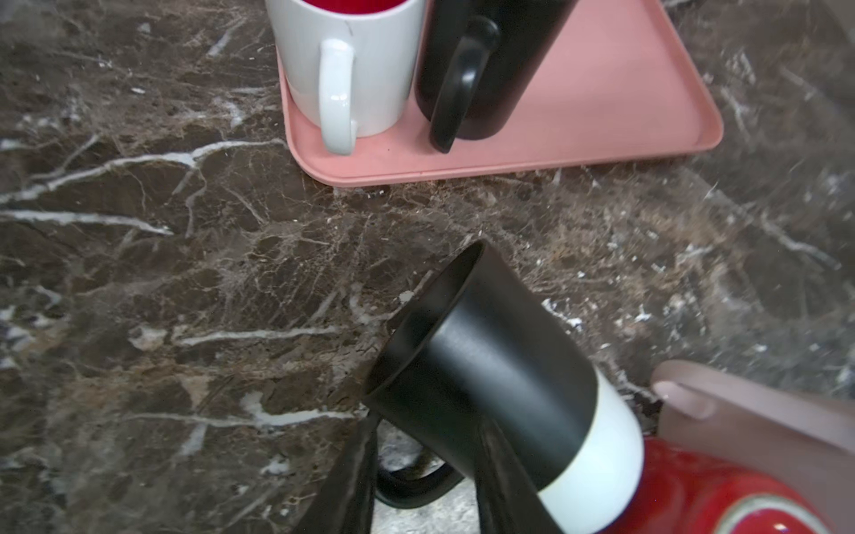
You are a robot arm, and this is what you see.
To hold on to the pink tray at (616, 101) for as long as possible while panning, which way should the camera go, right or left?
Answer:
right
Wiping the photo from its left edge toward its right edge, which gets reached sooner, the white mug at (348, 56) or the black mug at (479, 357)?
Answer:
the white mug
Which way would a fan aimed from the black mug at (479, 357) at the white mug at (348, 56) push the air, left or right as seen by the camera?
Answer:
left
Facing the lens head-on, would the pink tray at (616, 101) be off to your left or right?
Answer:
left
